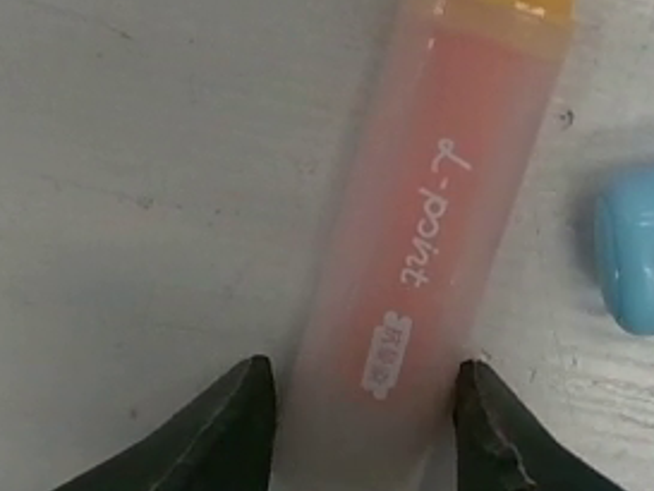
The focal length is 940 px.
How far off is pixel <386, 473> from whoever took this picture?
It's roughly 14.1 cm from the lens.
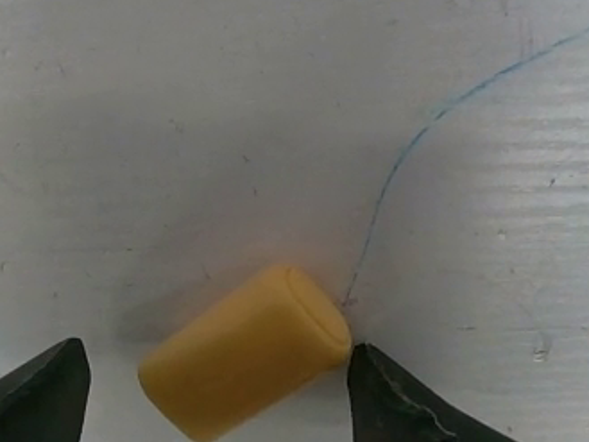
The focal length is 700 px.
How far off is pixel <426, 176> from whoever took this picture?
It's roughly 13.1 cm from the lens.
